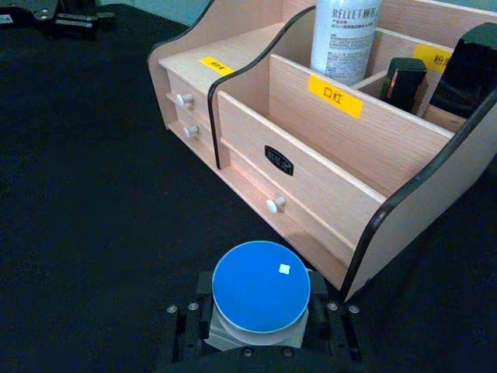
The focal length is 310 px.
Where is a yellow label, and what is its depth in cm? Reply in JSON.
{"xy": [349, 104], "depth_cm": 21.6}
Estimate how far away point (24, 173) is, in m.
0.323
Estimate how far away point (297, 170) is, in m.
0.207
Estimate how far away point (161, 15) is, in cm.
69.6
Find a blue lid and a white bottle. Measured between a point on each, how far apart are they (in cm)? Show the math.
Blue lid: pixel (261, 283), depth ≈ 14.5 cm
White bottle: pixel (345, 22), depth ≈ 20.5 cm
Gap in the image plane ≈ 16.8 cm
Depth gap = 20.5 - 14.5 = 6.0 cm
Straight-line distance = sqrt(gap in the image plane^2 + depth gap^2) = sqrt(16.8^2 + 6.0^2) = 17.8 cm
